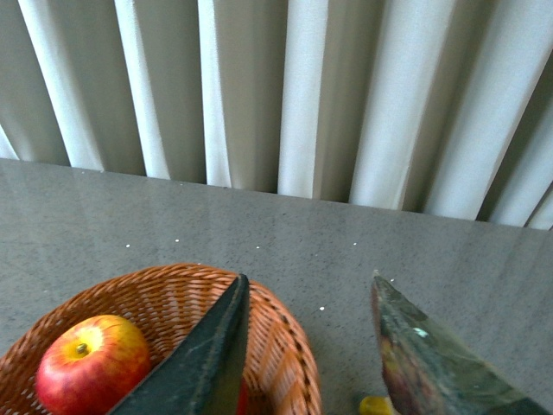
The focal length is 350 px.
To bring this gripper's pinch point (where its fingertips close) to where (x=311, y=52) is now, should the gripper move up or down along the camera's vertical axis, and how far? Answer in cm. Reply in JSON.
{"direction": "up", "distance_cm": 22.9}

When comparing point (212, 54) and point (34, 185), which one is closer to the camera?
point (212, 54)

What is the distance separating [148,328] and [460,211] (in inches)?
19.56

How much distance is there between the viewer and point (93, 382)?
0.222m

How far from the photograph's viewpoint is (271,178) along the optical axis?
24.06 inches

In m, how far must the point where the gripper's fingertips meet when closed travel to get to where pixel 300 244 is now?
0.384

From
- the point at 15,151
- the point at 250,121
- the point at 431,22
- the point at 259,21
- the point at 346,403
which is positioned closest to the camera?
the point at 346,403

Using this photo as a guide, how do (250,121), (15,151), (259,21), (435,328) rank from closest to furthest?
1. (435,328)
2. (259,21)
3. (250,121)
4. (15,151)

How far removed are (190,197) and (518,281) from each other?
0.490m

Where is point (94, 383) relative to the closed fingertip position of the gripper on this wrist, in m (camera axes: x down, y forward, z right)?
(0.090, 0.121, -0.127)

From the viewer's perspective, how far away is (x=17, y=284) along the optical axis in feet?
1.284

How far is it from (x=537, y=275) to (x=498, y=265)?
4.9 cm

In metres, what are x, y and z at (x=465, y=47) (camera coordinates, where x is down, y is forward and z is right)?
(-0.219, 0.455, 0.253)

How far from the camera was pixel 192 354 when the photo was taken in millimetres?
67

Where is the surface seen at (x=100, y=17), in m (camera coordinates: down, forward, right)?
(-0.291, 0.510, -0.262)

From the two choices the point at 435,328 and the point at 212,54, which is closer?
the point at 435,328

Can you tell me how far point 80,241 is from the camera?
1.515ft

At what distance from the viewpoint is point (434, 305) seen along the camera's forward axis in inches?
15.82

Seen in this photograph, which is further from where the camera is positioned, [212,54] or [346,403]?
[212,54]

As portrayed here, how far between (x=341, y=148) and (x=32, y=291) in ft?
1.497

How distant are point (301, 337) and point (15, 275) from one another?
35.8 centimetres

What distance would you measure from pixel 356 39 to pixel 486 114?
0.206 meters

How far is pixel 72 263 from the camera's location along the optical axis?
1.394 feet

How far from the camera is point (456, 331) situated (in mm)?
371

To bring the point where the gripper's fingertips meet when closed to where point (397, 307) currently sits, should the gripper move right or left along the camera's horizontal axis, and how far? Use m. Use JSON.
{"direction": "right", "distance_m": 0.020}

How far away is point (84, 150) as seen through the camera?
2.012ft

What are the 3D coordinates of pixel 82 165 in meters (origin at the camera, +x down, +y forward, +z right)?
(-0.088, 0.638, -0.360)
